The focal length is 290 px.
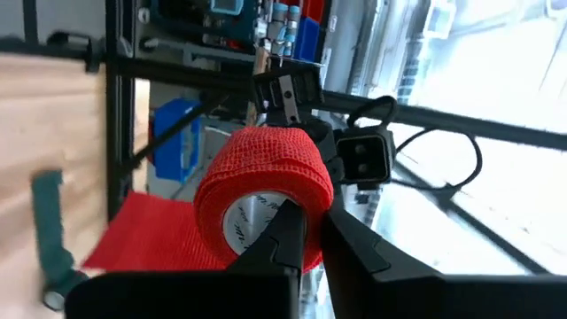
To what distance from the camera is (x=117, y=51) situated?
52.7 cm

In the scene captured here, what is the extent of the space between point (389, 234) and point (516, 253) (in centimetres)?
283.5

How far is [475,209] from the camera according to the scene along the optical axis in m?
1.612

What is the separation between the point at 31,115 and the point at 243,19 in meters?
1.996

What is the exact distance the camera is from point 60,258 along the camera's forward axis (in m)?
0.479

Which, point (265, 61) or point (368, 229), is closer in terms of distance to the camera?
point (368, 229)

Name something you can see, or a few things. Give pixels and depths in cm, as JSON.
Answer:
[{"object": "red bandage roll", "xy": [265, 195], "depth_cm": 9.5}]

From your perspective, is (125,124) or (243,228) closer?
(243,228)

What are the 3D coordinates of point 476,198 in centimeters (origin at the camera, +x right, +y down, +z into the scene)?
(113.0, 21.6, 167.4)

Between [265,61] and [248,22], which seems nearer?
[248,22]

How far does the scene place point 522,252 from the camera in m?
1.256

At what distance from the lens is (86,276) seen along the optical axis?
1.680 feet

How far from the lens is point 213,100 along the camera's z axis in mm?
556

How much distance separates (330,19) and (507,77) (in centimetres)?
253.1

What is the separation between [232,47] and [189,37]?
45.2cm

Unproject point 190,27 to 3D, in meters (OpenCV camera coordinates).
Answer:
(-0.748, -1.062, 2.257)

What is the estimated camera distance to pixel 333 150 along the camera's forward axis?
23.8 cm

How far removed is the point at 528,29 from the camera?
7.861ft
